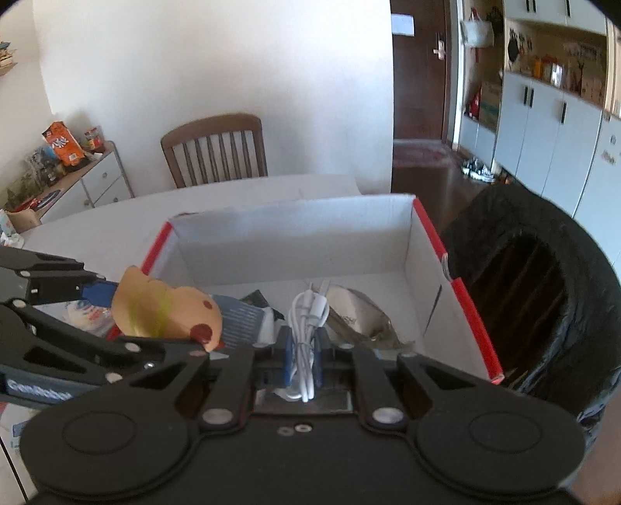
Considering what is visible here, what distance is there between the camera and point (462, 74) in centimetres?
209.3

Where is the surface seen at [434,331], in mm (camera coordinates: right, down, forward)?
(126, 66, 255)

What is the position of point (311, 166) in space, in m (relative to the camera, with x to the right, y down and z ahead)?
(0.034, -0.446, 1.277)

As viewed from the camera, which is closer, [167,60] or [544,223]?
[544,223]

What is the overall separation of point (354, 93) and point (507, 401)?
4.129 feet

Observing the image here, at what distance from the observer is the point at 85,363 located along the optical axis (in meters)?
0.079

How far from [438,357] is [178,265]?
0.300 m

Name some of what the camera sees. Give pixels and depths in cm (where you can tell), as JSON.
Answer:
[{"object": "wooden chair", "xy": [215, 149], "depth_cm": 117.7}, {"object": "coiled white cable", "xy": [306, 326]}, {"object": "box", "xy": [458, 287], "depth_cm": 19.9}, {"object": "silvery packet", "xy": [361, 314], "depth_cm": 25.1}, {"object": "black bag-lined bin", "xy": [543, 287], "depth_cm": 43.0}]

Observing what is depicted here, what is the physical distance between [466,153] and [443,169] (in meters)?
0.506

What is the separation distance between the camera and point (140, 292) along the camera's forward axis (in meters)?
0.149

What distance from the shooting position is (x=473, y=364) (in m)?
0.169

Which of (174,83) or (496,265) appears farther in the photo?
(174,83)

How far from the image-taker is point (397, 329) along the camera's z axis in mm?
298

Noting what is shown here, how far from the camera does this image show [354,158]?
1255 millimetres

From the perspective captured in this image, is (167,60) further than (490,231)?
Yes

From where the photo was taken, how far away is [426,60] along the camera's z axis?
2181 mm

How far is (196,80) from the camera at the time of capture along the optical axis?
3.183ft

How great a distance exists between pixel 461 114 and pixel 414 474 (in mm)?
3245
